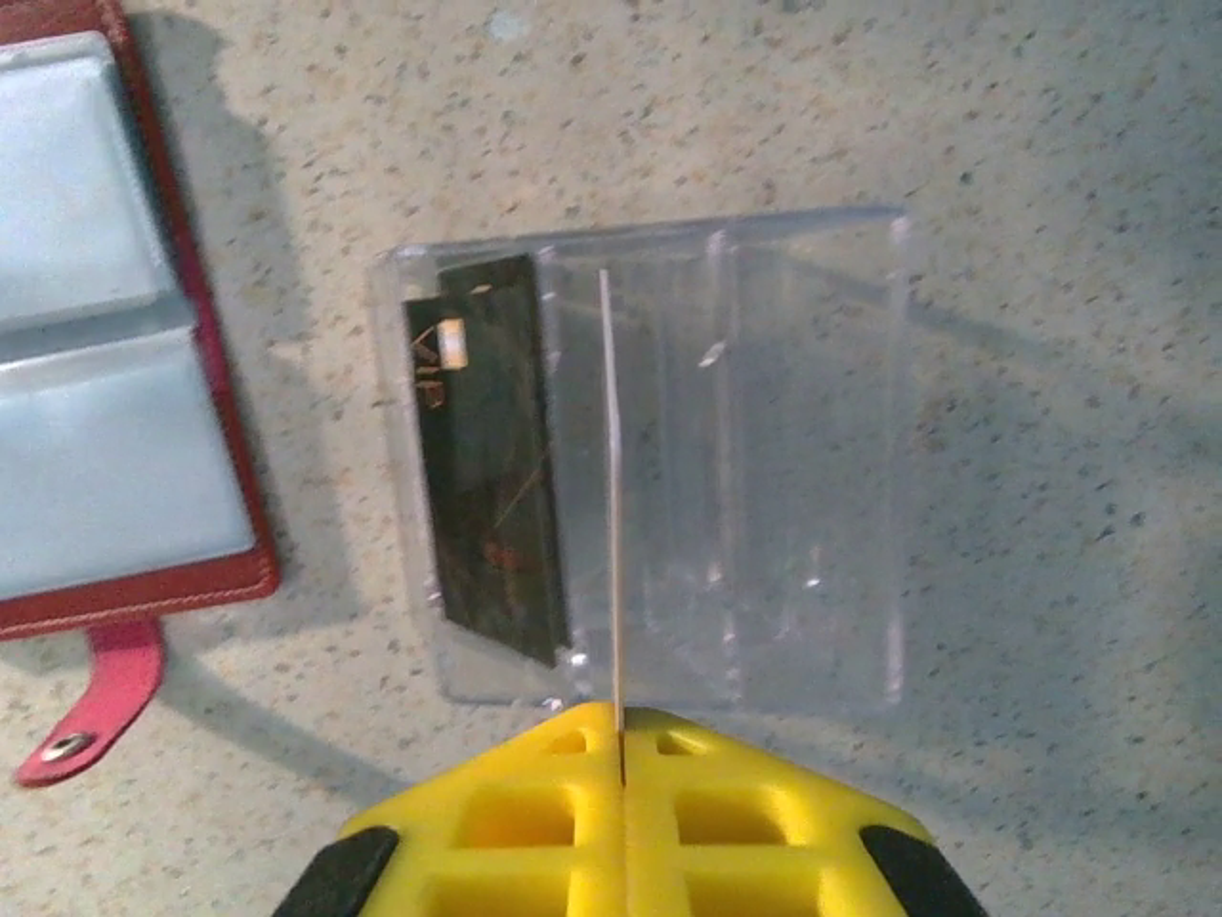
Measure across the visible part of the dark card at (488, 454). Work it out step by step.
Real size ≈ 8.9 cm
Opposite edges: (467, 267), (510, 646)
Size in pixels = sqrt((510 - 467)^2 + (646 - 267)^2) = 381 px
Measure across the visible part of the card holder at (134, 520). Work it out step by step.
Real size ≈ 17.2 cm
Opposite edges: (139, 62), (139, 711)
Size in pixels = 711 - 62 = 649 px
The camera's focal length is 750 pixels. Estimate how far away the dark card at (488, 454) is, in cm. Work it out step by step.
Depth = focal length * real size / size in pixels = 750 * 8.9 / 381 = 17.5 cm
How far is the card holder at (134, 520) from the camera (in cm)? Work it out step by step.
Depth = focal length * real size / size in pixels = 750 * 17.2 / 649 = 19.9 cm
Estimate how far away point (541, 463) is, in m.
0.159
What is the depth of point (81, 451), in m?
0.197
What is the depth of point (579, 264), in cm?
19.6
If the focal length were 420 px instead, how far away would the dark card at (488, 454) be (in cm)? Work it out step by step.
Depth = focal length * real size / size in pixels = 420 * 8.9 / 381 = 9.8 cm
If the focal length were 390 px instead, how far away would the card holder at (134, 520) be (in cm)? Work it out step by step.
Depth = focal length * real size / size in pixels = 390 * 17.2 / 649 = 10.3 cm
